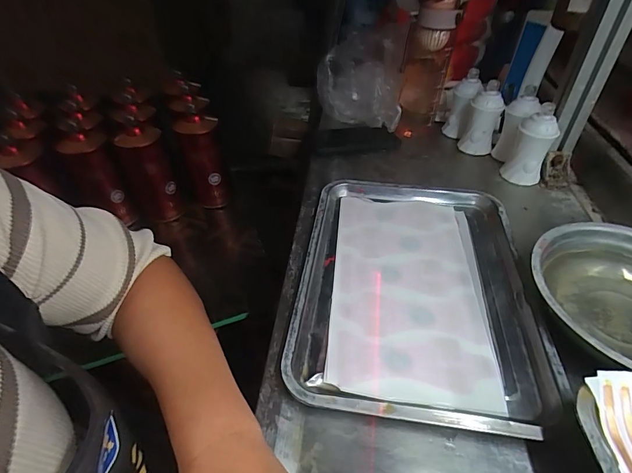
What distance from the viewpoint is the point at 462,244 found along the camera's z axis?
1.599ft

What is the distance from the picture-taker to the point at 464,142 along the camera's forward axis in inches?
26.42

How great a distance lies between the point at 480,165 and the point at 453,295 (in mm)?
329

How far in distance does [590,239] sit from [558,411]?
228 mm

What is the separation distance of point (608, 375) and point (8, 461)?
382 millimetres

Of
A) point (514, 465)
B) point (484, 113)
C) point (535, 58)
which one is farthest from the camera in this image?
point (535, 58)

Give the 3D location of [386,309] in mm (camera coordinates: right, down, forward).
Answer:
(77, 81, 408)

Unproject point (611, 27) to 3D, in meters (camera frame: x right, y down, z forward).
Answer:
(0.379, -0.268, 0.473)

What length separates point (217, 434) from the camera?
0.211m

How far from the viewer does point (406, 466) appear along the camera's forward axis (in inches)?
11.77

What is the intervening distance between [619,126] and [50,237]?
0.833 meters

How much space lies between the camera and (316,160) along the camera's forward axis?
66.6 cm

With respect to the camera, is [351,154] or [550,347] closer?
[550,347]

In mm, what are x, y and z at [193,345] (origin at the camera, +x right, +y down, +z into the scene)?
(-90, 80, 270)

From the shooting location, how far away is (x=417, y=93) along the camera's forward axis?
2.217 feet

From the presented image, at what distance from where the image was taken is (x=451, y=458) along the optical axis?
30.3 centimetres

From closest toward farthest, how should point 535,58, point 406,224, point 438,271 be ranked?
point 438,271 → point 406,224 → point 535,58

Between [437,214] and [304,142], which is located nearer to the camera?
[437,214]

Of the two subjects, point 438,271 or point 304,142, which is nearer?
point 438,271

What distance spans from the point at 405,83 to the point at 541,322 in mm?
472

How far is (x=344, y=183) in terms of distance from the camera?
558 millimetres

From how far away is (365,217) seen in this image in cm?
53.1

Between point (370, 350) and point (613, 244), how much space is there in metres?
0.319
